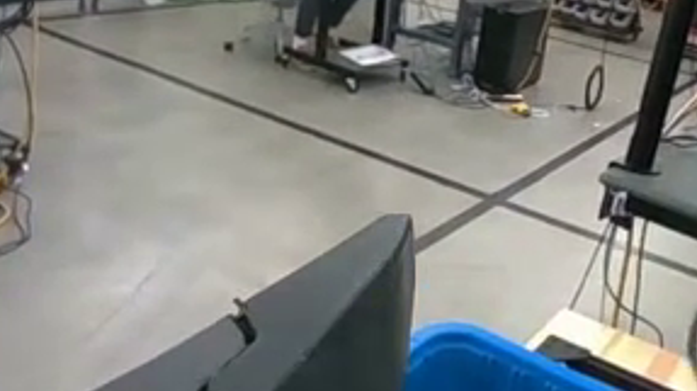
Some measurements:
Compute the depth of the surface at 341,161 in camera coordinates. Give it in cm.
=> 366.1
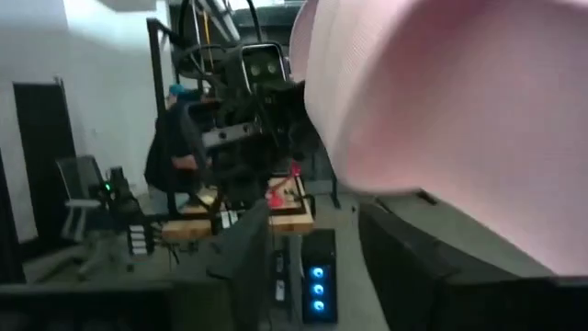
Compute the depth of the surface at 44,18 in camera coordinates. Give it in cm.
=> 295.1
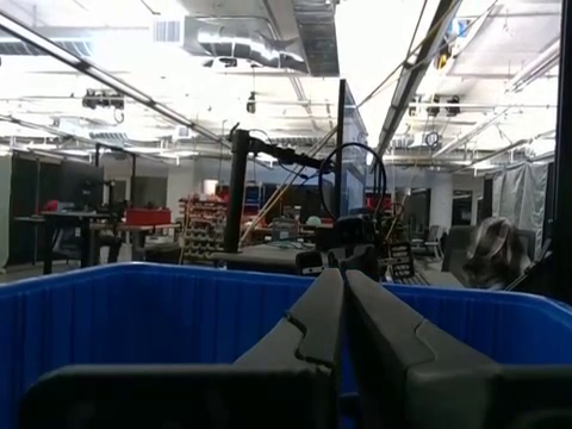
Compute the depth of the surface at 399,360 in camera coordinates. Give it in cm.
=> 6.0
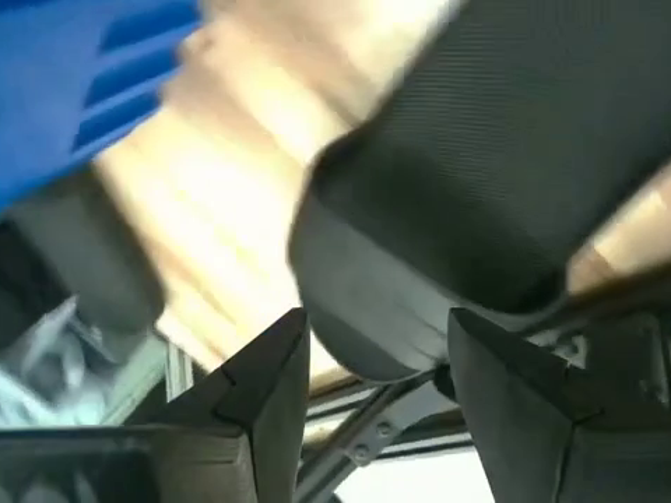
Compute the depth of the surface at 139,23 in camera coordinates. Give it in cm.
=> 17.1
